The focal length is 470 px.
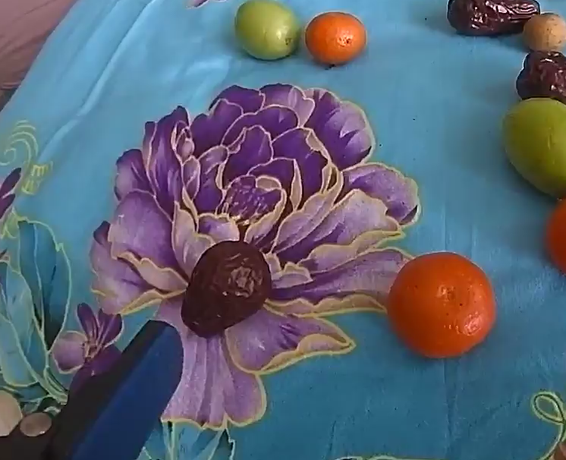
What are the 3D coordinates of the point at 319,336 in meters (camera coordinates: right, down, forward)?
(0.013, 0.043, 0.182)

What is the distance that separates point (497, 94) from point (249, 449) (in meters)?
0.20

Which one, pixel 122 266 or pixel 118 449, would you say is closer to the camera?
pixel 118 449

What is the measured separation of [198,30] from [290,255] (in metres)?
0.21

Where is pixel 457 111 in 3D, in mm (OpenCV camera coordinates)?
(85, -58, 212)

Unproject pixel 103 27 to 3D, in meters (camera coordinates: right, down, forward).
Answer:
(-0.171, -0.176, 0.374)

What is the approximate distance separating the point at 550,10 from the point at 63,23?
0.44 meters

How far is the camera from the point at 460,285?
148 mm

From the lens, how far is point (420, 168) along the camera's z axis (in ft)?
0.67

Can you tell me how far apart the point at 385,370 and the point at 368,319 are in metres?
0.02

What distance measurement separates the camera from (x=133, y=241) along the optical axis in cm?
23.8

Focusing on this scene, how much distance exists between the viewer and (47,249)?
257 millimetres

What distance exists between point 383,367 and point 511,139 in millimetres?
106

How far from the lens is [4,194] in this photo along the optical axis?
296mm

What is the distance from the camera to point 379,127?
22.1 cm

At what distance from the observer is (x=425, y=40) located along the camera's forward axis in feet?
0.81

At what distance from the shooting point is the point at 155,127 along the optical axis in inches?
10.82

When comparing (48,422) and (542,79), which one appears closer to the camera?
(48,422)

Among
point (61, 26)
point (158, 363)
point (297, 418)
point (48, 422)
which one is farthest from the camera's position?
point (61, 26)

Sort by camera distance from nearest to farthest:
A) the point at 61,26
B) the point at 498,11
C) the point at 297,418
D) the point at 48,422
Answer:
the point at 48,422
the point at 297,418
the point at 498,11
the point at 61,26

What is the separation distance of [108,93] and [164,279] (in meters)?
0.17

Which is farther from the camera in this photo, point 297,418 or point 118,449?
point 297,418

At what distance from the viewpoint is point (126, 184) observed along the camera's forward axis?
0.26 metres
